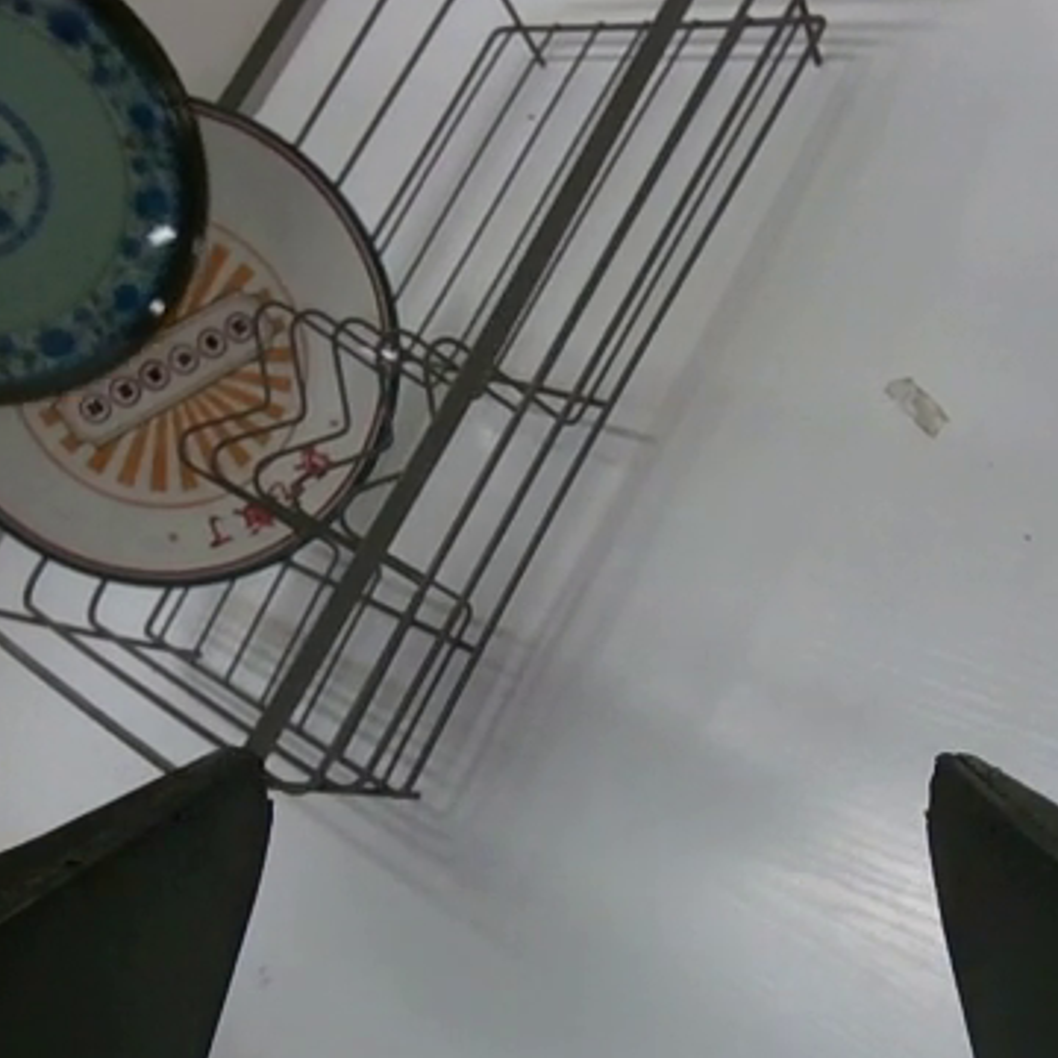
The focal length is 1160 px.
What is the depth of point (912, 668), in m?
0.367
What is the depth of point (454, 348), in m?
0.548
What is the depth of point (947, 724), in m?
0.354
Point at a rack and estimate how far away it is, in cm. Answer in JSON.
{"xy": [542, 136], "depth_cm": 58.0}
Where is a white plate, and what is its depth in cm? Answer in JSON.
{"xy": [86, 474], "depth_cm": 46.7}
